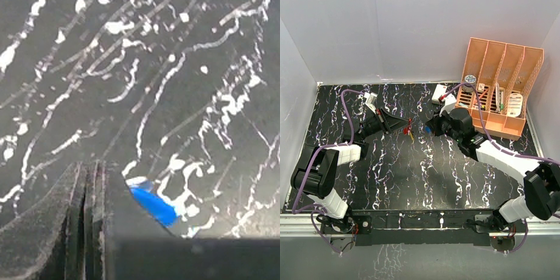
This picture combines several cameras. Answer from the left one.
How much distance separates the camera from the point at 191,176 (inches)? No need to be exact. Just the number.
13

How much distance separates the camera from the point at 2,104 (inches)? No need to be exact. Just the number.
15

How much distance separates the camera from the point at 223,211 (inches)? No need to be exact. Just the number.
13

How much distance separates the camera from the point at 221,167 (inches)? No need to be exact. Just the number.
13

